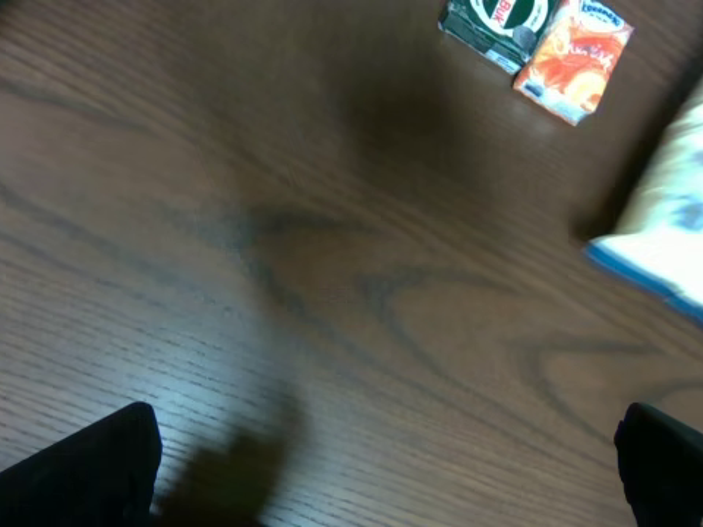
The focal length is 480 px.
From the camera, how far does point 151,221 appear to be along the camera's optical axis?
0.877 ft

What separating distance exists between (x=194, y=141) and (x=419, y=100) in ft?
0.458

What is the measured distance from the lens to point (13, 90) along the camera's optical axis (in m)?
0.259

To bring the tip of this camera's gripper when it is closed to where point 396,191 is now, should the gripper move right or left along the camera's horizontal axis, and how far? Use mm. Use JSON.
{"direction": "right", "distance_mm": 23}

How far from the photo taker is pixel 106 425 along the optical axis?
3.36 inches

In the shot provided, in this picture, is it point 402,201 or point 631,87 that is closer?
point 402,201

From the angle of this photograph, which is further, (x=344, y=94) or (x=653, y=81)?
(x=653, y=81)

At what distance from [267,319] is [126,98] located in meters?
0.145

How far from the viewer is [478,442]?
11.59 inches

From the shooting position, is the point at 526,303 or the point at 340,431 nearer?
the point at 340,431

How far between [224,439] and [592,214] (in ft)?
0.910

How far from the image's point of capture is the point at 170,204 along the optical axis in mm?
270

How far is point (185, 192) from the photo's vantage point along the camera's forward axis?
0.891 ft

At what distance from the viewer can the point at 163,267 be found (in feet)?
0.876

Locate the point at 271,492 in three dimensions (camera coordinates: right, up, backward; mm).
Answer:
(-44, -129, -270)

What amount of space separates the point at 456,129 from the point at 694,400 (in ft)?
0.861

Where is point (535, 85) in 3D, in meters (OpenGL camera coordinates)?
(0.118, 0.114, -0.296)

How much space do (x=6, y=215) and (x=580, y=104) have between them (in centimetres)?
33.6

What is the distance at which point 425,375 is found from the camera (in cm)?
29.1

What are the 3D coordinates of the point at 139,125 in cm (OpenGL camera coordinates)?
(-11.6, 7.6, -27.0)

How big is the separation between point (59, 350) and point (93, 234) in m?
0.062

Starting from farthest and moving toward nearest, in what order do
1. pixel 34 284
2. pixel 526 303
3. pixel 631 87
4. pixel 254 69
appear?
pixel 631 87 → pixel 526 303 → pixel 254 69 → pixel 34 284

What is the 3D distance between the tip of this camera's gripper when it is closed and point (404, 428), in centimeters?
20.4

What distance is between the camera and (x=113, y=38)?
0.270 metres

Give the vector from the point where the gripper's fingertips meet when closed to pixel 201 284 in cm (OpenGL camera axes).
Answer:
(-8.8, 2.2, -17.5)

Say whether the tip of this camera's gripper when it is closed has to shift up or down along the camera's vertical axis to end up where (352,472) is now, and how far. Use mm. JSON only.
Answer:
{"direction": "down", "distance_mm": 89}

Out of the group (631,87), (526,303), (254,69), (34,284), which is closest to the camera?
(34,284)
